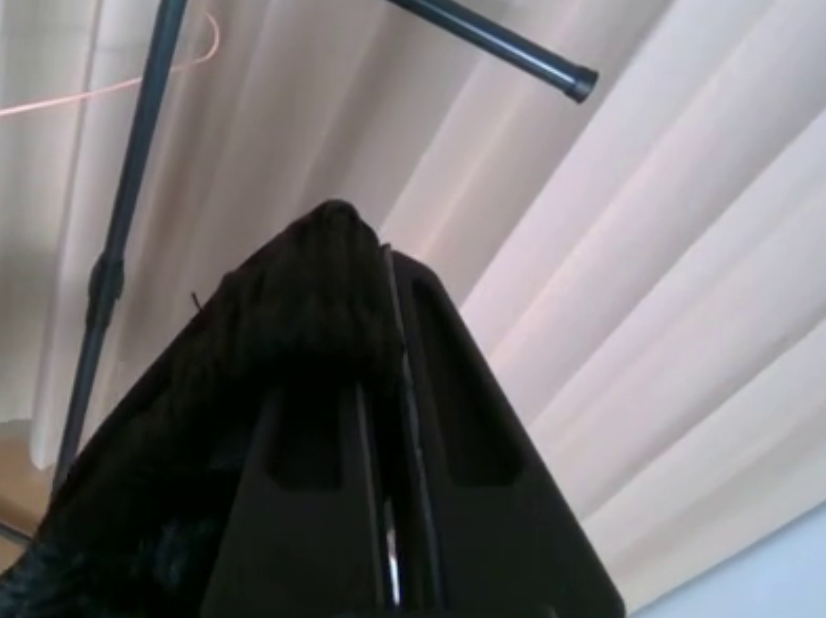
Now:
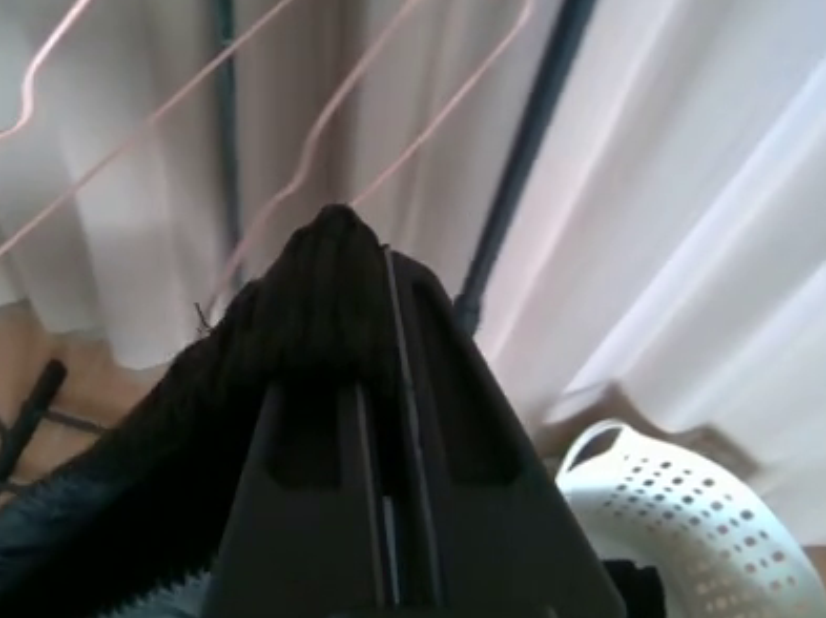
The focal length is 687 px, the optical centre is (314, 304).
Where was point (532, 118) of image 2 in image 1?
[151, 75]
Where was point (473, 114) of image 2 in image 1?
[190, 148]
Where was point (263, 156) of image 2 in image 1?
[3, 143]
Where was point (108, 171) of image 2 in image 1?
out of view
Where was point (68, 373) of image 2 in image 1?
out of view
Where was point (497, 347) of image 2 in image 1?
hidden
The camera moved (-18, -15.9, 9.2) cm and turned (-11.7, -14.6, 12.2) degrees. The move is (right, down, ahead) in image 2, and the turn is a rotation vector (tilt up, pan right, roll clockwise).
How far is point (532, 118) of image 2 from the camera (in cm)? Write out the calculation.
Same point in image 1: (151, 75)
Lens distortion: small
Corrected for the turn = (151, 75) rotated by (11.7, 14.6, -12.2) degrees = (260, -57)
Disparity in x = 260 - 532 = -272 px
Pixels from centre = 260 - 314 = -54 px
Depth = (focal length × move right - pixels from centre × move ahead) / disparity = (687 × (-18) - (-54) × 9.2) / (-272) = (-12366 - (-496.8)) / (-272) = -11869.2 / (-272) = 43.6 cm
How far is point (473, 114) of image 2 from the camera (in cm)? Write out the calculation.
Same point in image 1: (190, 148)
Lens distortion: small
Corrected for the turn = (190, 148) rotated by (11.7, 14.6, -12.2) degrees = (316, 9)
Disparity in x = 316 - 473 = -157 px
Pixels from centre = 316 - 314 = 2 px
Depth = (focal length × move right - pixels from centre × move ahead) / disparity = (687 × (-18) - 2 × 9.2) / (-157) = (-12366 - 18.4) / (-157) = -12384.4 / (-157) = 78.9 cm
